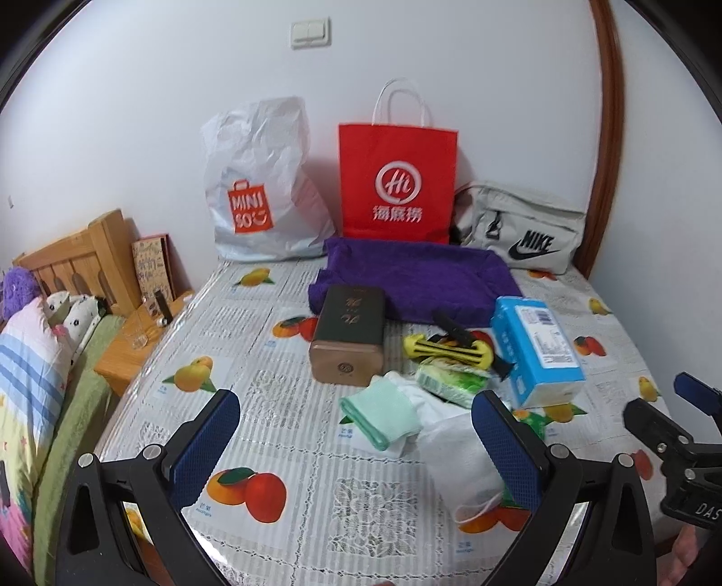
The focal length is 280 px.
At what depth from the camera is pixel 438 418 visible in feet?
0.81

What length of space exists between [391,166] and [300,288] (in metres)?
0.28

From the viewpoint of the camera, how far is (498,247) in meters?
0.53

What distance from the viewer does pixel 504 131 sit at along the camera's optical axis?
48.8cm

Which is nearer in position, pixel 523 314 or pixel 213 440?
pixel 213 440

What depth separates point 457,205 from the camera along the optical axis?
1.882 ft

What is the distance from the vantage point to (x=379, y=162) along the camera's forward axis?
1.523 feet

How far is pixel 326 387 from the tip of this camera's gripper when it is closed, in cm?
20.0

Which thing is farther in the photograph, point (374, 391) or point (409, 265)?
point (409, 265)

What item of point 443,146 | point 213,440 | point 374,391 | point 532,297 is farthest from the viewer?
point 532,297

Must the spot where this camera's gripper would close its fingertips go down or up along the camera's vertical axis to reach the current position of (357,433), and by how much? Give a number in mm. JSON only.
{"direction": "down", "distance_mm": 92}

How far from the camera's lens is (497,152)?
1.718 ft

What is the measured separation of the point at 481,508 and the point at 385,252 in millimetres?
467

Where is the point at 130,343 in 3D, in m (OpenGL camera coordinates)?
(-0.619, -0.082, -0.569)

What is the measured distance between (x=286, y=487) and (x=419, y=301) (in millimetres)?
291

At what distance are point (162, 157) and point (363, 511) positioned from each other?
88.9 cm

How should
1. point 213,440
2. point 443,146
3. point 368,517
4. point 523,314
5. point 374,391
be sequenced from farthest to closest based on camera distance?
point 443,146
point 523,314
point 374,391
point 368,517
point 213,440

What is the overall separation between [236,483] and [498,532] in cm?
26.0

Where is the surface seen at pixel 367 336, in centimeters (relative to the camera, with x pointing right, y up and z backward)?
(1.2, -2.5, -30.0)

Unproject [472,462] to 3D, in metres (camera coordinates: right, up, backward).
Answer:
(0.117, -0.152, -0.235)

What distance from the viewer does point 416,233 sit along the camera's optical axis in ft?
1.79

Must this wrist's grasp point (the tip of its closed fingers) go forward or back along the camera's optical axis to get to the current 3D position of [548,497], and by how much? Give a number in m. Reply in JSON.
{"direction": "back", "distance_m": 0.086}

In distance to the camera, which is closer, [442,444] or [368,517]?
[368,517]

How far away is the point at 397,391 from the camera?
10.77 inches

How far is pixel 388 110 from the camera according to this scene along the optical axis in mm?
491

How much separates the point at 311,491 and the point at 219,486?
0.09m

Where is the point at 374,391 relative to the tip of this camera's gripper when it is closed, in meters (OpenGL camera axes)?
(0.018, -0.045, -0.142)
